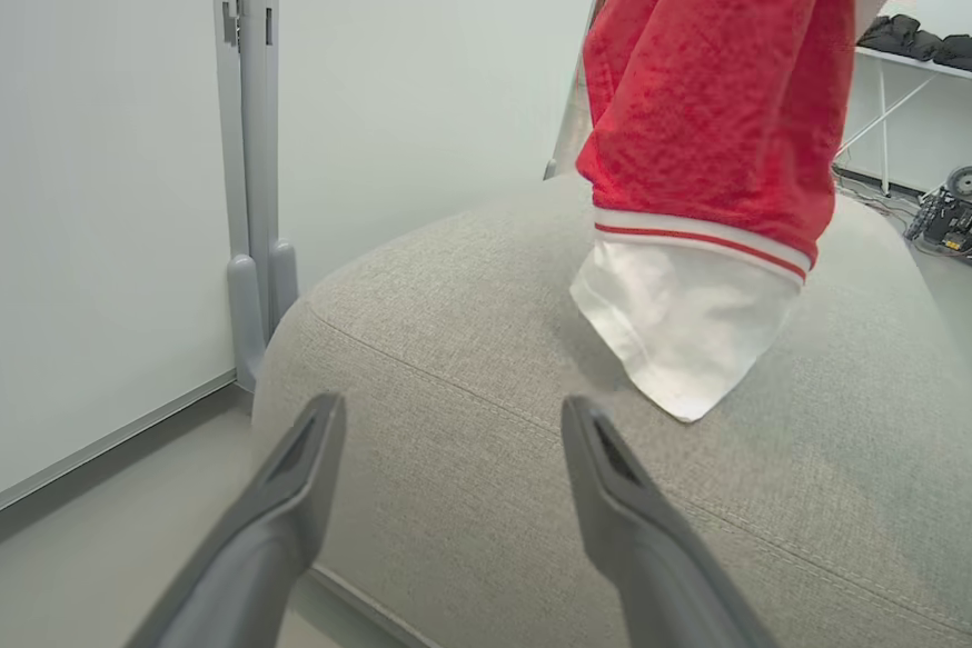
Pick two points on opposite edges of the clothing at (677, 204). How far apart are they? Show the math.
Actual span ≈ 13.2 cm
Edges: (593, 200), (831, 214)
Span in pixels = √((831 − 593)² + (214 − 200)²) = 238 px
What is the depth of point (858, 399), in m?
0.36
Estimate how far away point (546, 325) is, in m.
0.38
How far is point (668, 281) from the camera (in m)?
0.32
